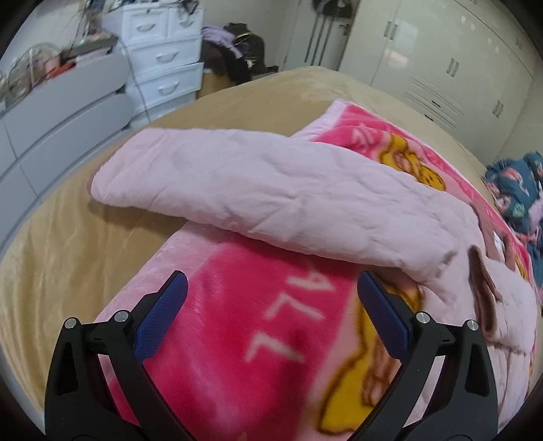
> Give the pixel coordinates of the outstretched sleeve.
x=238, y=190
> Tell me the depth offset from the spot at x=250, y=346 to the spot at x=221, y=267. Report lengths in cm. Roughly is fine. Use a full sentence.
The front-to-back separation from the spot at x=250, y=346 back to the spot at x=221, y=267 is 3 centimetres.
> If you measured from the camera, would the spot at x=348, y=257 or the pink cartoon blanket at x=258, y=326 be closer? Use a full sentence.
Of the pink cartoon blanket at x=258, y=326 and the spot at x=348, y=257, the one nearer the lens is the pink cartoon blanket at x=258, y=326.
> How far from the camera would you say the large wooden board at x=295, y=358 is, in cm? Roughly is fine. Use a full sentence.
The camera can't see the large wooden board from here.
